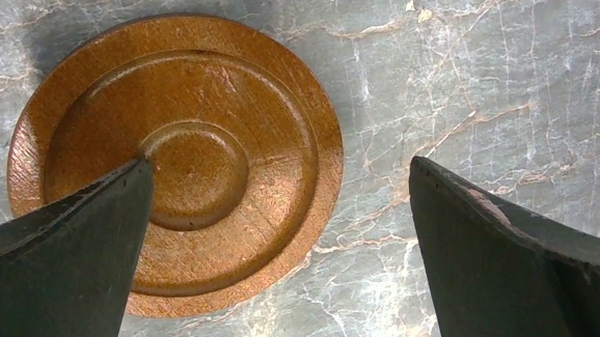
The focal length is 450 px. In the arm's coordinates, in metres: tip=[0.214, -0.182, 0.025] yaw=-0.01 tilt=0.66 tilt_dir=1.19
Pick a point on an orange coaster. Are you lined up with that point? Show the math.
Orange coaster: at (183, 91)
Where the gripper would land if lowered straight down: (269, 157)
Offset right in the picture ≈ -0.027 m
Offset up in the picture ≈ 0.027 m
Picture right, in the arm's axes = (cos(yaw), sin(yaw)) = (cos(-0.01), sin(-0.01)) = (1.000, -0.010)
Picture up, in the arm's axes = (-sin(yaw), cos(yaw)) = (0.010, 1.000)
Move = offset right × picture right + offset up × picture up = -0.027 × (1.000, -0.010) + 0.027 × (0.010, 1.000) = (-0.027, 0.027) m
Target = tip + move = (0.214, -0.182) + (-0.027, 0.027) = (0.187, -0.155) m
Distance to move = √((-0.027)² + 0.027²) = 0.038 m
Lined up (within 0.02 m)? 0.038 ≥ 0.02, so no
